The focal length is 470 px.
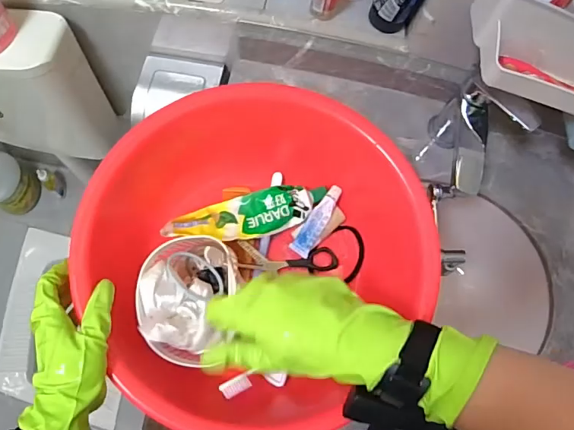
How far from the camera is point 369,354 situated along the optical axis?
33.1 centimetres

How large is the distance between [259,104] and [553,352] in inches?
20.08

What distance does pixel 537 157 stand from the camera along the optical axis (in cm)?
62.8

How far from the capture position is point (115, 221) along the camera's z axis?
17.69 inches

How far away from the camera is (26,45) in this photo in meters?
0.539

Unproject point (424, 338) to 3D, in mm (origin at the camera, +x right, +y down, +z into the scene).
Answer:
(103, 91, 326)

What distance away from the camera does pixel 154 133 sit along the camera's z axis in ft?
1.504

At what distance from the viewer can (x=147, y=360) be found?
0.414 metres

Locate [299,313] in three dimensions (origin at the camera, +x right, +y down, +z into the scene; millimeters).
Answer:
(10, 74, 345)

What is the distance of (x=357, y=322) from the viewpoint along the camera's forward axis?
34.5cm

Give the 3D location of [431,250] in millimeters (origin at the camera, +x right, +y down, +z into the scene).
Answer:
(140, 36, 437)

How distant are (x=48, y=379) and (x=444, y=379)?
1.054 feet

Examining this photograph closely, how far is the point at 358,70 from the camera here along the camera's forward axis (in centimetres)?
59.1

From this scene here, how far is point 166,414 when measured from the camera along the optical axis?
38.5 centimetres
